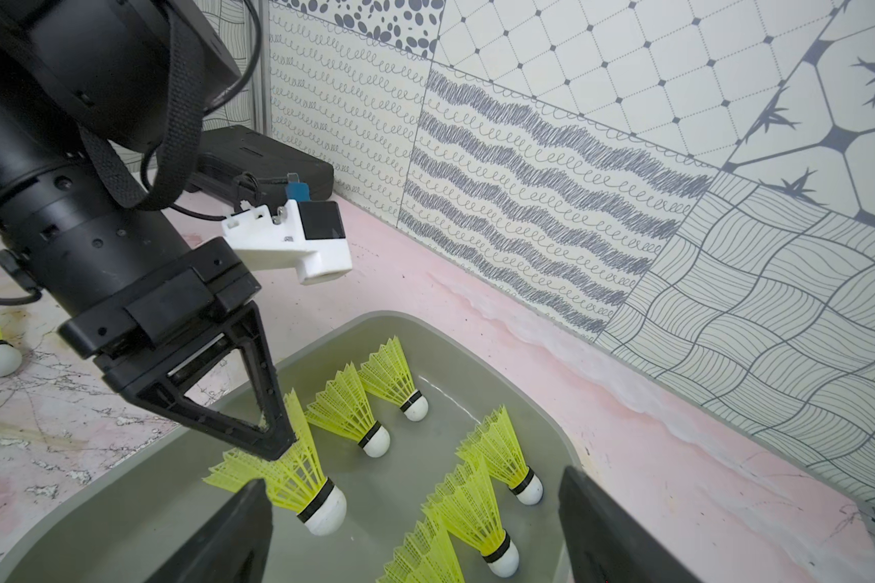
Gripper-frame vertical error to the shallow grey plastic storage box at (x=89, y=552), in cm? It's 13.8 cm down in the gripper's frame.
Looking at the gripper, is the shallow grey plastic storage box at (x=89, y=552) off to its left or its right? Easy: left.
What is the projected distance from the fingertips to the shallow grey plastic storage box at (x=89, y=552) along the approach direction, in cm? About 5.9 cm along the axis.
